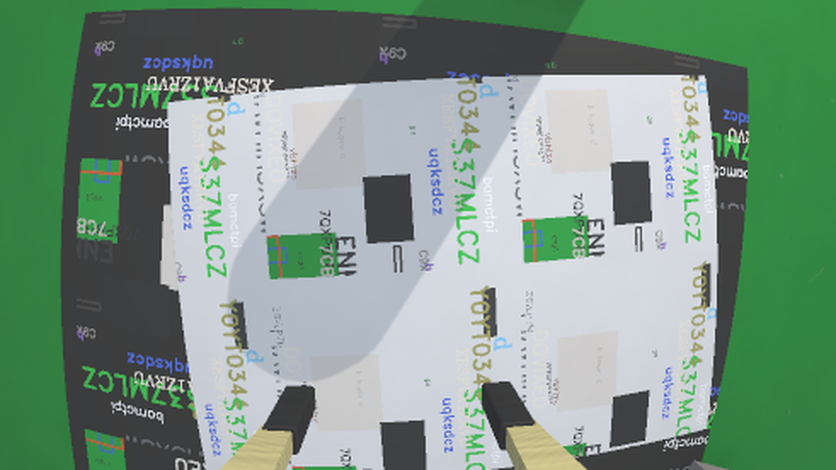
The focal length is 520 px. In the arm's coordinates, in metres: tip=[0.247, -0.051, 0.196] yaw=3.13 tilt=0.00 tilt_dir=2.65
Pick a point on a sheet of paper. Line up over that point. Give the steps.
Sheet of paper: at (446, 264)
Where the gripper would land: (396, 317)
Error right in the picture ≈ 0.026 m
Error up in the picture ≈ 0.026 m
Picture right, in the arm's axes = (cos(yaw), sin(yaw)) = (cos(3.13), sin(3.13)) = (-1.000, 0.012)
Picture up, in the arm's axes = (-sin(yaw), cos(yaw)) = (-0.012, -1.000)
Move = error right * picture right + error up * picture up = 0.026 * (-1.000, 0.012) + 0.026 * (-0.012, -1.000) = (-0.026, -0.026) m
New position = tip + move = (0.247, -0.051) + (-0.026, -0.026) = (0.221, -0.077) m
Distance to move = sqrt((-0.026)^2 + (-0.026)^2) = 0.037 m
Lined up to begin with (within 0.02 m)? 0.037 >= 0.02, so no
